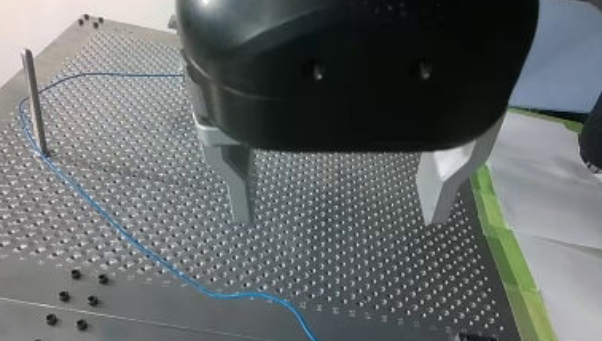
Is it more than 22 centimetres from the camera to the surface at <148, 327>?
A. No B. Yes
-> B. Yes
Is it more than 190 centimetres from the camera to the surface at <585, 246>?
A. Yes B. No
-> B. No
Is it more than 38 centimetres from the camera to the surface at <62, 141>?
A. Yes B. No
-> A. Yes
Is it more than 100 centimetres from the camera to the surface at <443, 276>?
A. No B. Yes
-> A. No
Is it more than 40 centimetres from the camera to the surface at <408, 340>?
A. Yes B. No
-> A. Yes
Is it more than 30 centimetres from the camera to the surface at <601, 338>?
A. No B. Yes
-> B. Yes
